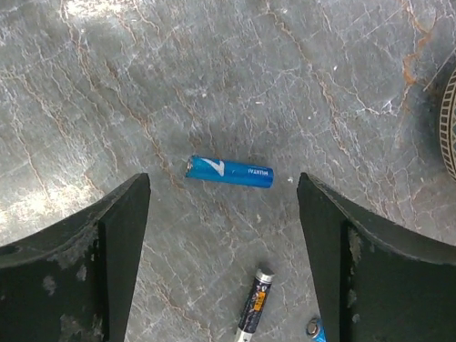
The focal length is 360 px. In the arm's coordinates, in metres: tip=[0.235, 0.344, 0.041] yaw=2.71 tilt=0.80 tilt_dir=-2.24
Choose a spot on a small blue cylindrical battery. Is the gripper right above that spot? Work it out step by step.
Small blue cylindrical battery: pixel (229, 173)
Spot straight below the gripper: (213, 172)
Gap right in the image ≈ 0.008 m
Gap up in the image ≈ -0.001 m
Image right, in the arm's axes = (cos(yaw), sin(yaw)) = (cos(2.71), sin(2.71)) = (-0.908, 0.418)
Image up, in the arm's axes = (-sin(yaw), cos(yaw)) = (-0.418, -0.908)
Move = gap right × image right + gap up × image up = 0.008 × (-0.908, 0.418) + (-0.001) × (-0.418, -0.908) = (-0.007, 0.004) m
Target = tip + move = (0.235, 0.344) + (-0.007, 0.004) = (0.228, 0.348) m
Distance to move = √((-0.007)² + 0.004²) = 0.008 m
Lined up (within 0.02 m)? 0.008 < 0.02, so yes
